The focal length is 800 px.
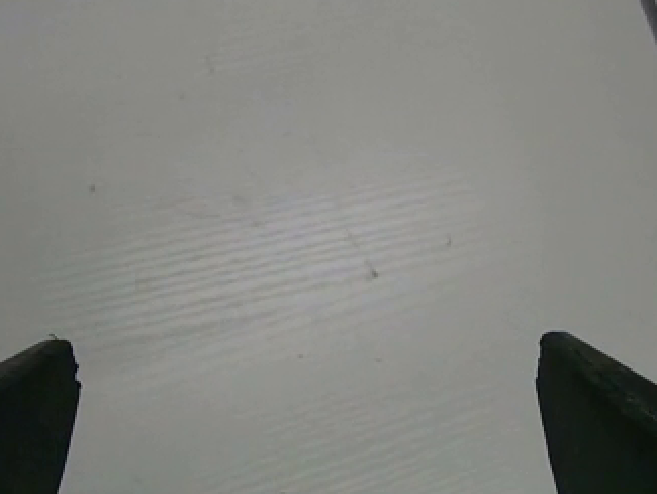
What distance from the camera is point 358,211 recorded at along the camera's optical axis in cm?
35.4

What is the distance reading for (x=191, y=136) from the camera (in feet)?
1.14

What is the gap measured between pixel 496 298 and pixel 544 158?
0.07 metres

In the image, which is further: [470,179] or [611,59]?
[611,59]

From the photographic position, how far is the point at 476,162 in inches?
14.56

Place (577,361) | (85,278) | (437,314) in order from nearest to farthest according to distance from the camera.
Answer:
1. (577,361)
2. (85,278)
3. (437,314)

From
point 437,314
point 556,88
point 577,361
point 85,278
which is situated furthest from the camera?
point 556,88

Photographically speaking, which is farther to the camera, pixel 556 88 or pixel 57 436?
pixel 556 88

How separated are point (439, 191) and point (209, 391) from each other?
135 millimetres

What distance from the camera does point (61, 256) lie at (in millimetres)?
326

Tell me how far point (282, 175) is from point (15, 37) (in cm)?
12.9

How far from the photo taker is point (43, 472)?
13.1 cm

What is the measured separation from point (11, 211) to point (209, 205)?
0.08 metres

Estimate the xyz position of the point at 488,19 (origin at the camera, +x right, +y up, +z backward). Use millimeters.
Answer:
(78, 111, -388)

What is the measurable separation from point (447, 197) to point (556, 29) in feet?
0.35

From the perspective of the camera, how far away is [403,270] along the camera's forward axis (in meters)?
0.35

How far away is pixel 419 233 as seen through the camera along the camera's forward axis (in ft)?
1.17

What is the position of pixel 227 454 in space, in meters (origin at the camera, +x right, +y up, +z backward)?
(-0.040, -0.083, -0.320)

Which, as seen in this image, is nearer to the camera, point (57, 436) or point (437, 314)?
point (57, 436)

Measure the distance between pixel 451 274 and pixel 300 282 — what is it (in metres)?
0.07

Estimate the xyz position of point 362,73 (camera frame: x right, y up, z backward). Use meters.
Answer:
(0.016, 0.080, -0.369)

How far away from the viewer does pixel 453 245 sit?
359mm

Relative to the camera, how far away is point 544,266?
365mm
